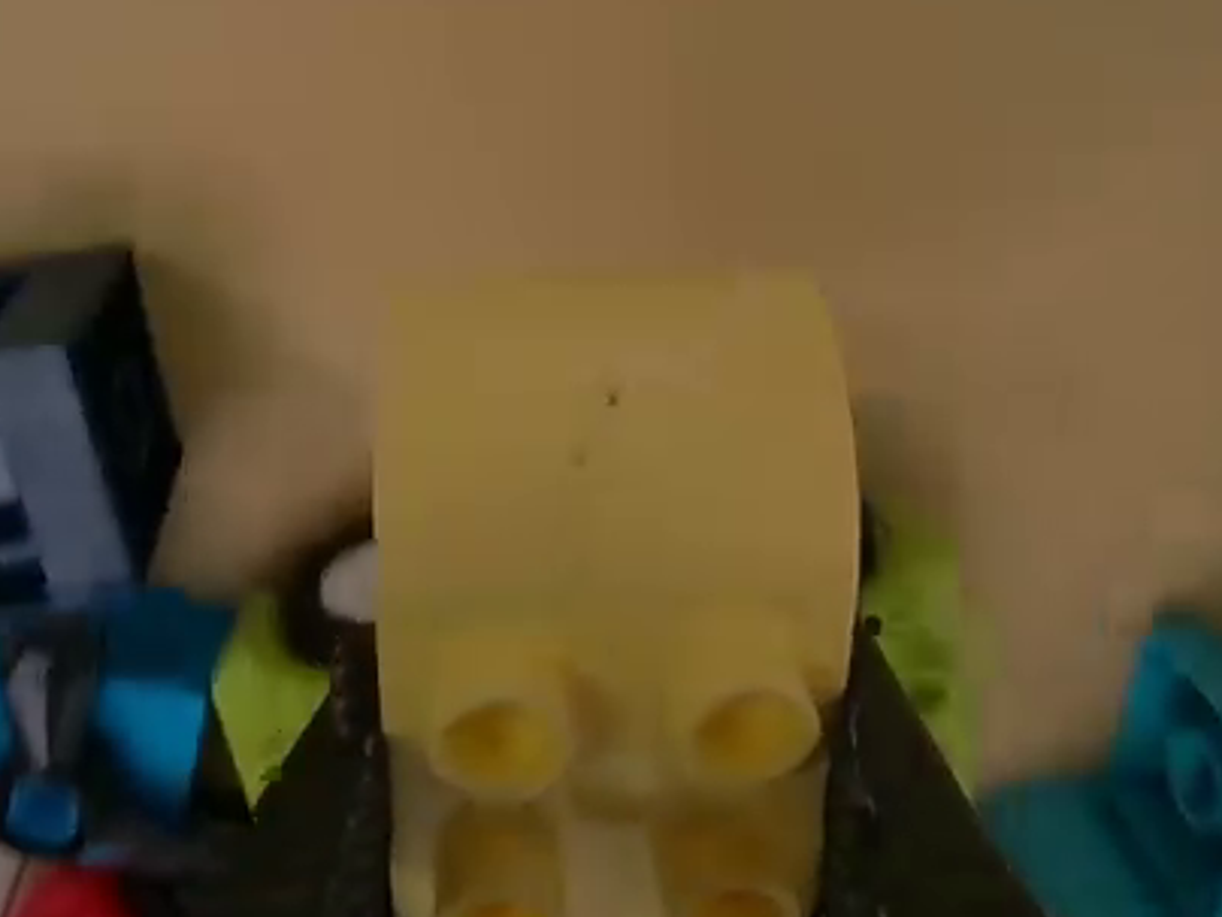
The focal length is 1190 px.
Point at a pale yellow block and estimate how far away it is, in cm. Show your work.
Pixel: (618, 479)
Edge pixels: (379, 633), (854, 621)
Apparent size = √((854 - 379)² + (633 - 621)²) = 475 px
True size ≈ 3.1 cm
Depth = focal length · true size / apparent size = 1190 · 3.1 / 475 = 7.8 cm
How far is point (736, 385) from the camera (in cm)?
8.1
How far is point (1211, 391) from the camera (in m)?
0.15
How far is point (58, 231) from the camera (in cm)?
14.2
